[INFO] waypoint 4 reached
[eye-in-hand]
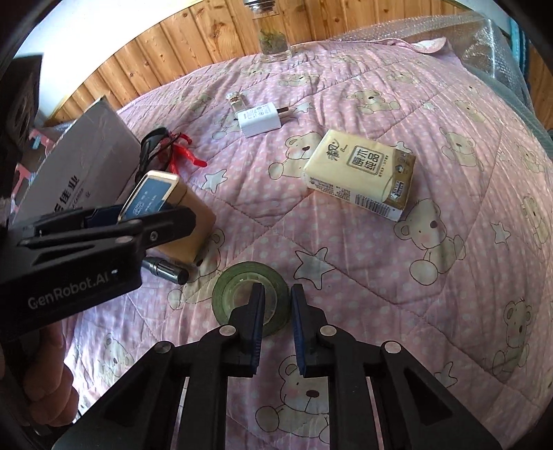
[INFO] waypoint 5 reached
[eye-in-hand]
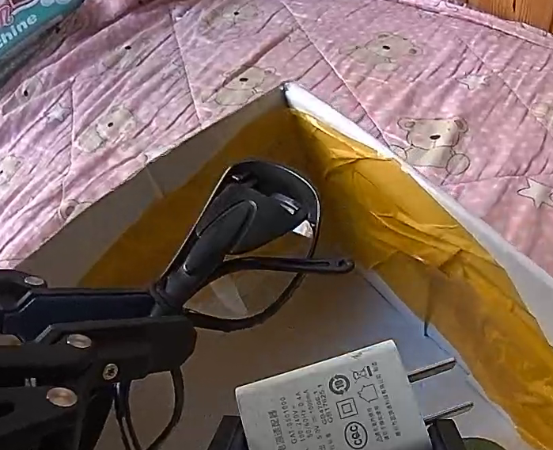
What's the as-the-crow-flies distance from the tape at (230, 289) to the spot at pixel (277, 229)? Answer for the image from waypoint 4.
around 5.4 centimetres
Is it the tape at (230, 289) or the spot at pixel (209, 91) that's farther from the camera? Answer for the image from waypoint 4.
the spot at pixel (209, 91)
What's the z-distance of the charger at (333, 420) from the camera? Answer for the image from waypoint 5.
around 10.6 centimetres
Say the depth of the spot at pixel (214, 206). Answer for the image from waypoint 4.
around 17.7 centimetres
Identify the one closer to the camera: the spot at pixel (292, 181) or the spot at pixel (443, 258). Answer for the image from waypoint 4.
the spot at pixel (443, 258)
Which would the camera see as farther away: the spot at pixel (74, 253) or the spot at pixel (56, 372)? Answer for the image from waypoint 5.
the spot at pixel (74, 253)
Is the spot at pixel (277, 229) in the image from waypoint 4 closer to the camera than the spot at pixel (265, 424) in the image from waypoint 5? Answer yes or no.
no
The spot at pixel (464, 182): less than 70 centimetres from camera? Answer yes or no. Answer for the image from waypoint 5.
yes
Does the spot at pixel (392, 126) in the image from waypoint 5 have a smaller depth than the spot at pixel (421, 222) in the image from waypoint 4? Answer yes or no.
no
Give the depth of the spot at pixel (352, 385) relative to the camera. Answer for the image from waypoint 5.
around 11.0 centimetres
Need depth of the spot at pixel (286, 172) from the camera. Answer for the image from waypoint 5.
around 18.7 centimetres
